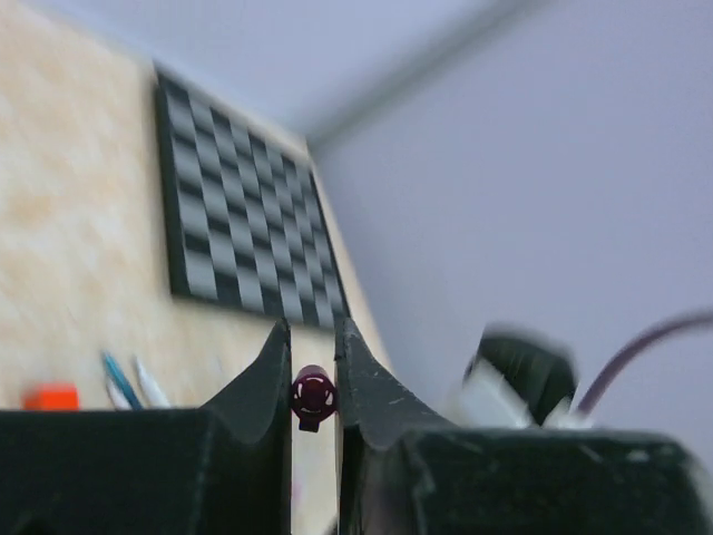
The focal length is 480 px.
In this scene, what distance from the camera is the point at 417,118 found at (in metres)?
0.869

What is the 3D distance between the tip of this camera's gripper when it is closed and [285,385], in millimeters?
54

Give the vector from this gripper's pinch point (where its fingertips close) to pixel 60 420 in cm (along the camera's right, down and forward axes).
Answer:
(-0.9, -0.8, -11.7)

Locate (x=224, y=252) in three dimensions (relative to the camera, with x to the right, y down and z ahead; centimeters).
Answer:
(-14.6, -1.7, 52.3)

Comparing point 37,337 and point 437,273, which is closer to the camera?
point 37,337

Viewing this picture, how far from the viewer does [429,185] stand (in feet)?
2.786

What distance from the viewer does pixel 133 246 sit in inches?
17.46

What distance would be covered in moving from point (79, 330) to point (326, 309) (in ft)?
1.126

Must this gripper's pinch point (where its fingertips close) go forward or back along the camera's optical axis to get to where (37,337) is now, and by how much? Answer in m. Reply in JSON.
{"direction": "forward", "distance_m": 0.183}

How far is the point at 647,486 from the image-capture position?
33 mm

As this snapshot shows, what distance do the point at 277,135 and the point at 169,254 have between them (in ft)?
1.435

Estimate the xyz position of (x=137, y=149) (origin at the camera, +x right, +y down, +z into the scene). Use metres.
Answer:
(-0.240, -0.129, 0.509)

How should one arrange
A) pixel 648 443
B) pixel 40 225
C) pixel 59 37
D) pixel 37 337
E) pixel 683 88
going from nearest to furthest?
pixel 648 443 → pixel 37 337 → pixel 40 225 → pixel 59 37 → pixel 683 88

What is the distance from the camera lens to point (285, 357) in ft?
0.361

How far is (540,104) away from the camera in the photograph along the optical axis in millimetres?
772

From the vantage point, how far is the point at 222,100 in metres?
0.722

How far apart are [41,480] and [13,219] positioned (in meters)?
0.412

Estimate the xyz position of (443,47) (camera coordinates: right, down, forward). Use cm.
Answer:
(15.0, -38.1, 84.3)

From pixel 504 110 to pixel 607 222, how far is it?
0.782 feet

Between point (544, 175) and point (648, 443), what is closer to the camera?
point (648, 443)

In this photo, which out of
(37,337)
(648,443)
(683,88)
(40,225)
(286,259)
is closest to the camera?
(648,443)

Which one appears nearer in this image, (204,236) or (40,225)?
(40,225)

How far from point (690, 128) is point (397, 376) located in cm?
55.3

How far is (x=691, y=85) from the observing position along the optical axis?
686mm

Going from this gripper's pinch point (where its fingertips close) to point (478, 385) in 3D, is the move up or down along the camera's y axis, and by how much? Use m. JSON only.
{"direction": "down", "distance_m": 0.048}

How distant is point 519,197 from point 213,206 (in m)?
0.482

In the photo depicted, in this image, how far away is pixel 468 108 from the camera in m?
0.826
